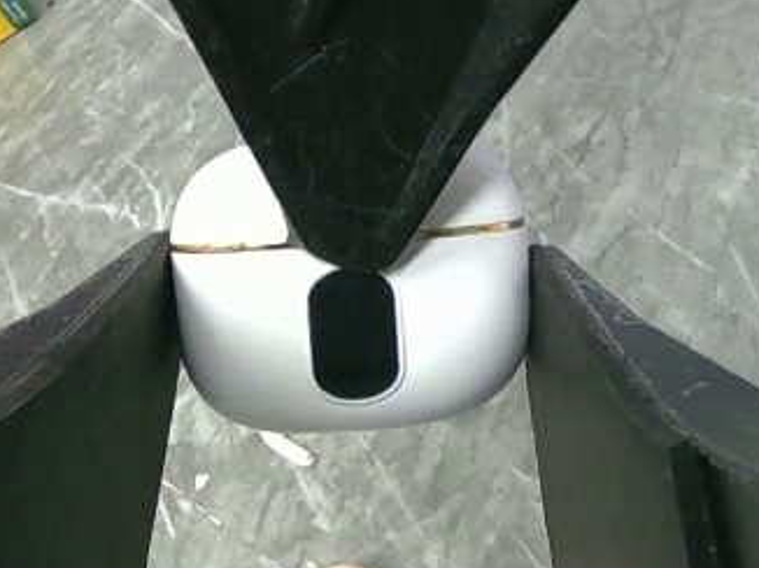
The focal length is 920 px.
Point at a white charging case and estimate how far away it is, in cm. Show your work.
Location: (448, 336)
Endpoints: (176, 290), (529, 287)
Size in pixels = sqrt((529 - 176)**2 + (290 - 287)**2) = 353 px
True size ~ 5.1 cm
Depth = focal length * true size / size in pixels = 920 * 5.1 / 353 = 13.3 cm
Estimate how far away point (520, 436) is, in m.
0.348
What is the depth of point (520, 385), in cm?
36.1
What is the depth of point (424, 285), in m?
0.127
